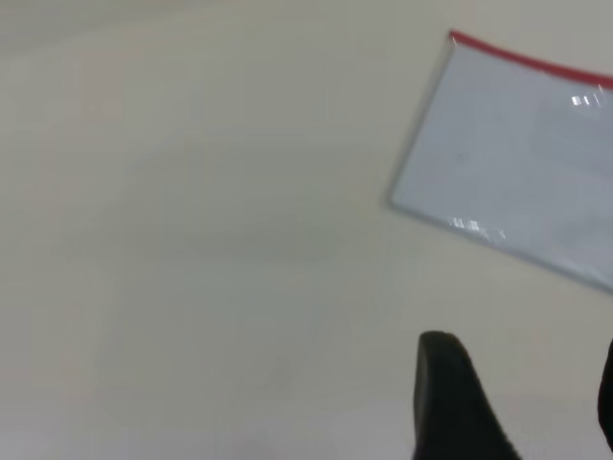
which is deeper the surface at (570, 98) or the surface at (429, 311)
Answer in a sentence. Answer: Of the surface at (570, 98) and the surface at (429, 311), the one farther from the camera is the surface at (570, 98).
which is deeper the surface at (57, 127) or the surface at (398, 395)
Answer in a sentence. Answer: Of the surface at (57, 127) and the surface at (398, 395), the one farther from the camera is the surface at (57, 127).
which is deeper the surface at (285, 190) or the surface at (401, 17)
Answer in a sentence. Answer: Of the surface at (285, 190) and the surface at (401, 17), the one farther from the camera is the surface at (401, 17).
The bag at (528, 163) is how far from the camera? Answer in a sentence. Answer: In camera coordinates, the bag at (528, 163) has a depth of 57.7cm.
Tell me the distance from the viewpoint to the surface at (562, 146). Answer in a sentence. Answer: The z-distance from the camera to the surface at (562, 146) is 58.6cm.
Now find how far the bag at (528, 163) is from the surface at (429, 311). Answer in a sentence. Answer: The surface at (429, 311) and the bag at (528, 163) are 18.6cm apart.
